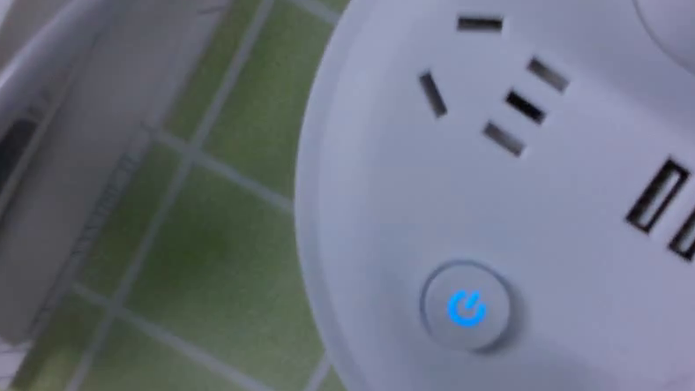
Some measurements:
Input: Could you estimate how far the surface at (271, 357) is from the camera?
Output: roughly 0.178 meters
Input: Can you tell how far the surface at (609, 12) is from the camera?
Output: roughly 0.145 meters
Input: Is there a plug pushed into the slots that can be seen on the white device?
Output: No, the visible slots are empty.
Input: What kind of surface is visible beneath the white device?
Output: Green tiles with pale lines.
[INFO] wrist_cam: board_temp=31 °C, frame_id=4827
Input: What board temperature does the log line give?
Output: The log line gives a board temperature of 31 °C.
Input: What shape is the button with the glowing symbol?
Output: The button is round.
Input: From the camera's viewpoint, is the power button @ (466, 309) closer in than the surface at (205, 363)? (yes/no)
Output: yes
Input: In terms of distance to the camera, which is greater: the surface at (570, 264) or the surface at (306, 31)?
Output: the surface at (306, 31)
